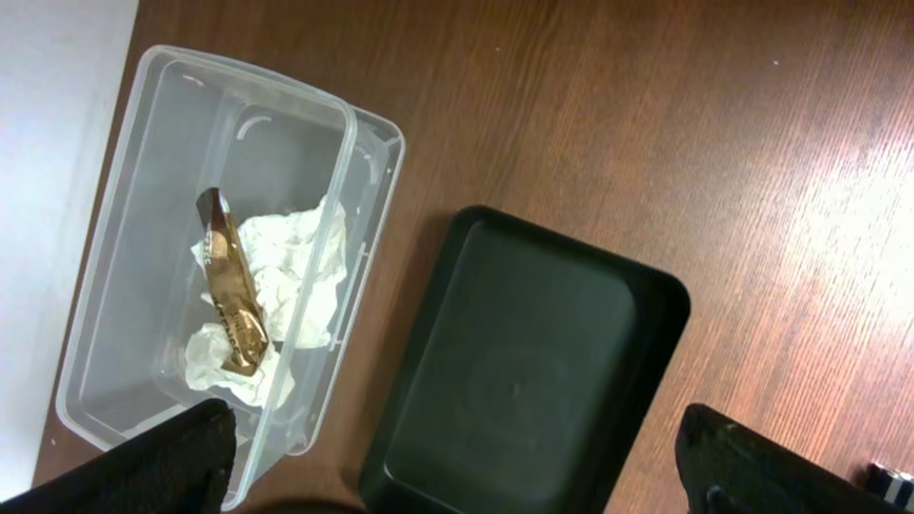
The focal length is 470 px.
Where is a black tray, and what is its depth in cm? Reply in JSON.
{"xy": [550, 321], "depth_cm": 38.3}
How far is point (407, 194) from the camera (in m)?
0.412
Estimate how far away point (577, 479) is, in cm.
38.3
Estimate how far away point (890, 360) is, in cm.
33.4
